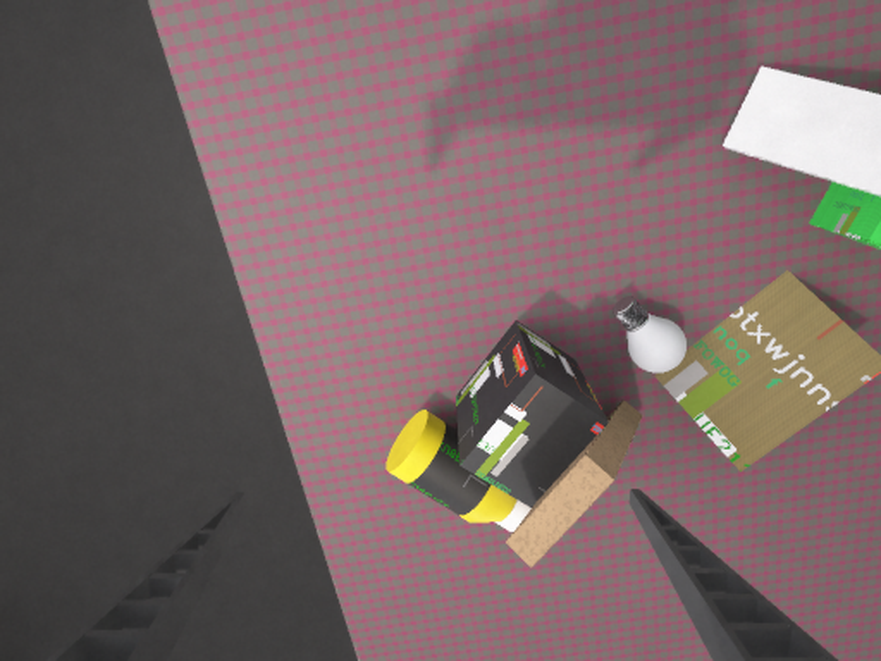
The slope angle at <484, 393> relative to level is 90°.
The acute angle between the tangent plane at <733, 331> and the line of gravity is 54°.
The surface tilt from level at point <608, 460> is 90°.
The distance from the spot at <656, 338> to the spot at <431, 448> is 16 cm.
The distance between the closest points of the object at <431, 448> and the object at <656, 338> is 11 cm.
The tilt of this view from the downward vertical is 21°.
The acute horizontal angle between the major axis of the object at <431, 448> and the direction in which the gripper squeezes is 37°.
